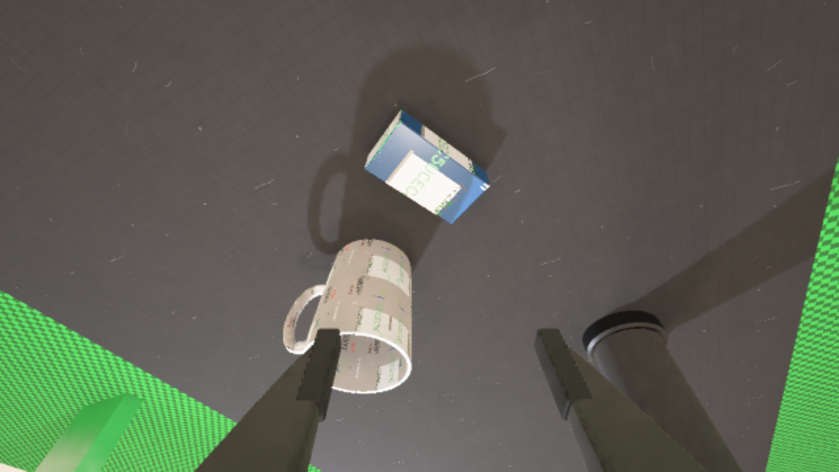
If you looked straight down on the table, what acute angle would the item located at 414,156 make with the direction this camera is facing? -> 54 deg
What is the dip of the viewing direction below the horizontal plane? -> 51 deg
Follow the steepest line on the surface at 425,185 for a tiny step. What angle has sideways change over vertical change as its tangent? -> 90 deg
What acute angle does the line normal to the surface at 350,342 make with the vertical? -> 88 deg
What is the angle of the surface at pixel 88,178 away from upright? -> 90 deg
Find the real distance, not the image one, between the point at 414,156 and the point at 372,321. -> 12.9 cm
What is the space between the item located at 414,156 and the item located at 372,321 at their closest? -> 6.6 cm
